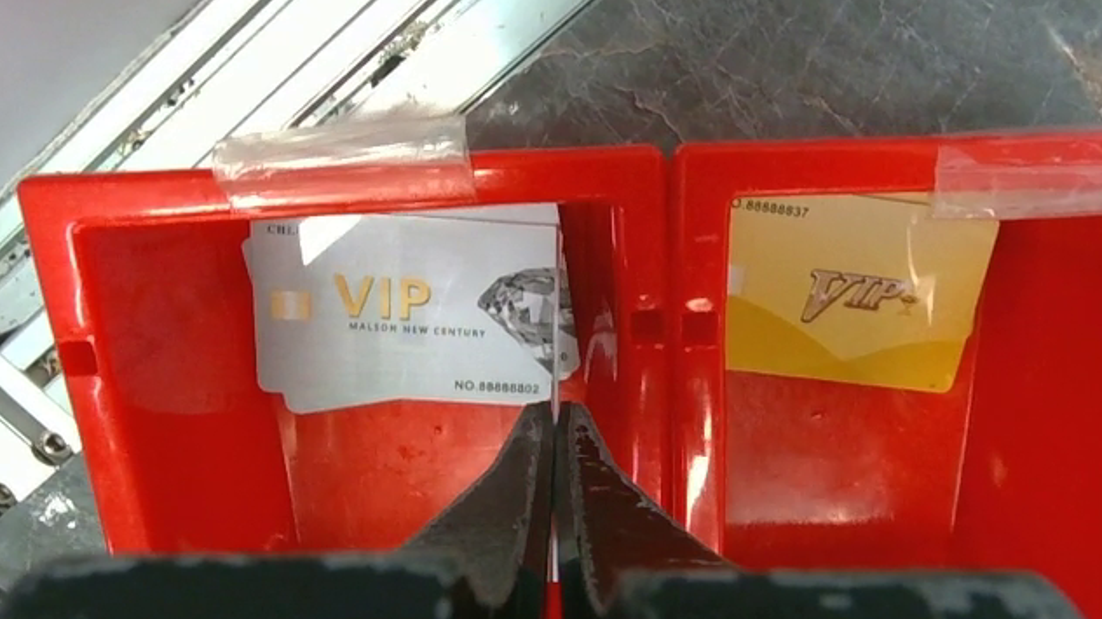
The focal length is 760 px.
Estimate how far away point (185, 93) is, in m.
0.24
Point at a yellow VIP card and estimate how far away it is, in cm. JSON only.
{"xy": [855, 272], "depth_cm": 21.1}
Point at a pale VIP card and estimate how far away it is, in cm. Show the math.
Location: (417, 314)
Opposite edges: (254, 317), (569, 304)
Size in pixels = √((569 - 254)² + (317 - 304)²) = 315 px
True size ≈ 8.9 cm
Distance = focal length · true size / size in pixels = 760 · 8.9 / 315 = 21.5 cm
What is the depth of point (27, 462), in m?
0.26
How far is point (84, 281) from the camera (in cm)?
14.0
